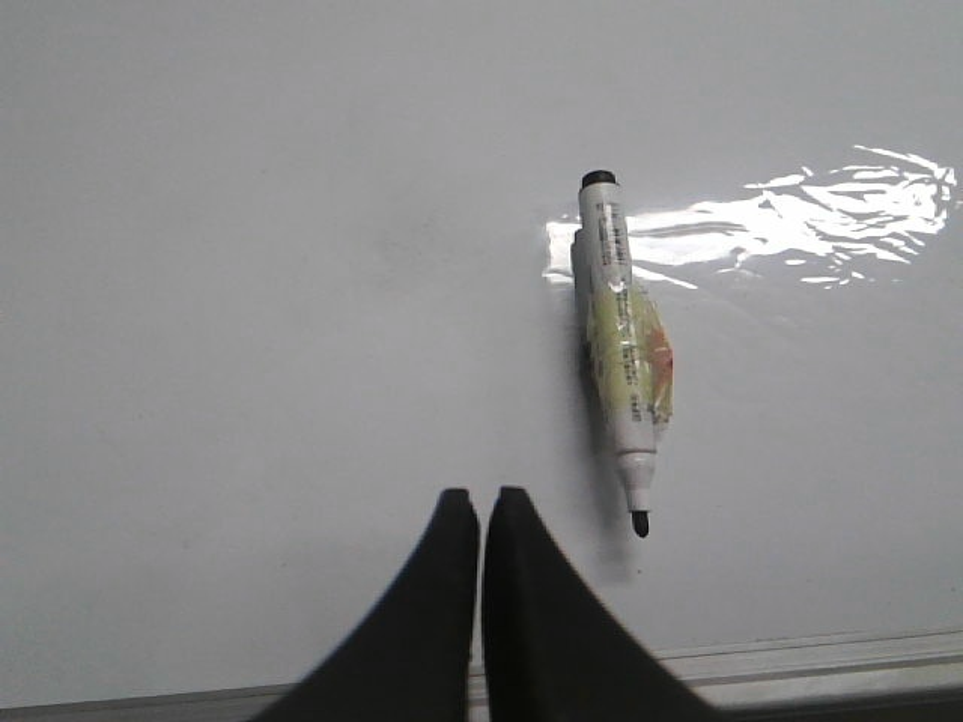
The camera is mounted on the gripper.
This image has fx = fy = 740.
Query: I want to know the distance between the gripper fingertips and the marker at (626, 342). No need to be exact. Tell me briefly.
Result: Something like 141 mm.
